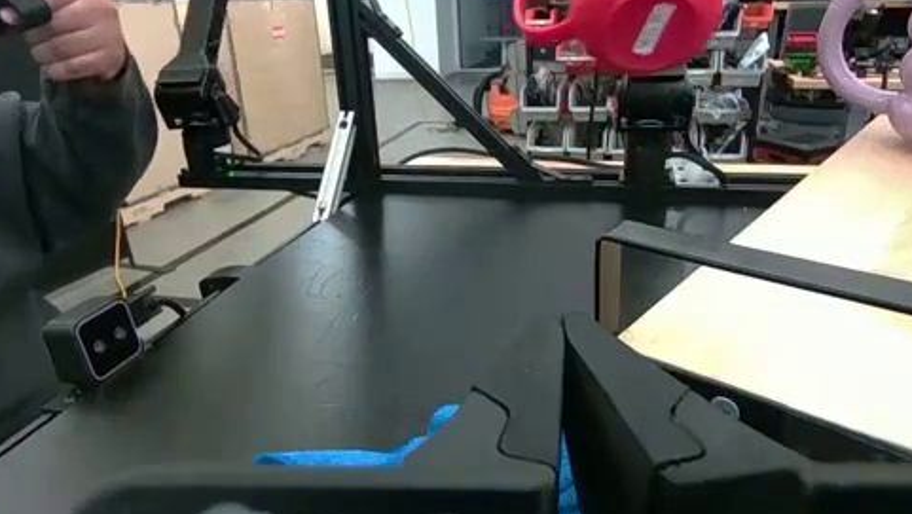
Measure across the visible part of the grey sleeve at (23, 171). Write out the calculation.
Physical span ~ 12.0 cm
Endpoints: (21, 101), (27, 244)
Span in the image = sqrt((27 - 21)**2 + (244 - 101)**2) = 143 px
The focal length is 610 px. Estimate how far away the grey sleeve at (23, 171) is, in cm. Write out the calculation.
Depth = focal length * physical span / span in the image = 610 * 12.0 / 143 = 51.2 cm
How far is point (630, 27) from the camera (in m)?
0.343
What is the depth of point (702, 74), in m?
2.053
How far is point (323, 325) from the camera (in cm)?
47.7
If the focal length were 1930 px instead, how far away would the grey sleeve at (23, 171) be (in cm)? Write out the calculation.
Depth = focal length * physical span / span in the image = 1930 * 12.0 / 143 = 162.0 cm
